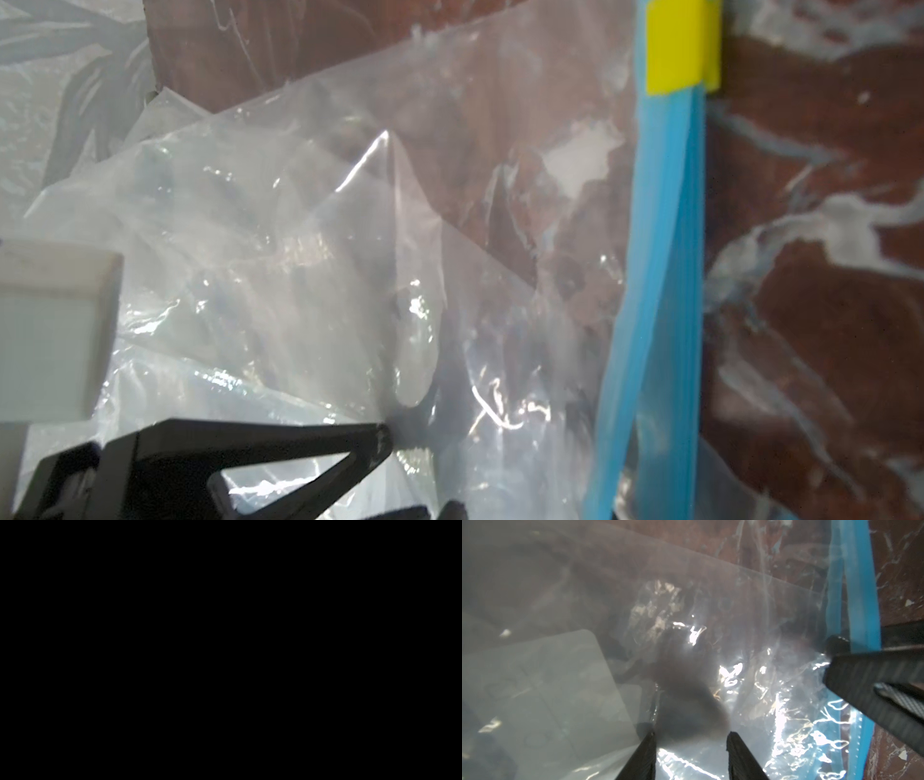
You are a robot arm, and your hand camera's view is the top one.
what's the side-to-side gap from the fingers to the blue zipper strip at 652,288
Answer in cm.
2.6 right

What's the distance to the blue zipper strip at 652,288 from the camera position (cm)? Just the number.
8.7

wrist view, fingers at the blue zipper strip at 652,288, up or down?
up

